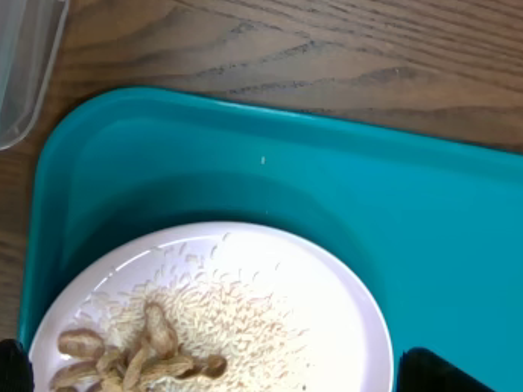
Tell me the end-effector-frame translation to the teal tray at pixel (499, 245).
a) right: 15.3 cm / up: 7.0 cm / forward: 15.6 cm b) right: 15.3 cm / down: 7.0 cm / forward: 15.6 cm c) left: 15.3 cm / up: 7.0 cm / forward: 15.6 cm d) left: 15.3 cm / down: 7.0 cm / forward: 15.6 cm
b

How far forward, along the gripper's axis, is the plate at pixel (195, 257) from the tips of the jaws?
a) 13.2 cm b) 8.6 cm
a

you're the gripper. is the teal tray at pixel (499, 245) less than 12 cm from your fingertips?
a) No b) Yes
a

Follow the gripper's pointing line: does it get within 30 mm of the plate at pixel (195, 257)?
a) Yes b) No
b

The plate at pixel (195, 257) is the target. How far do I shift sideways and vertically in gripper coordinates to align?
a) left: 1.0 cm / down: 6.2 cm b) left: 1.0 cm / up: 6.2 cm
a

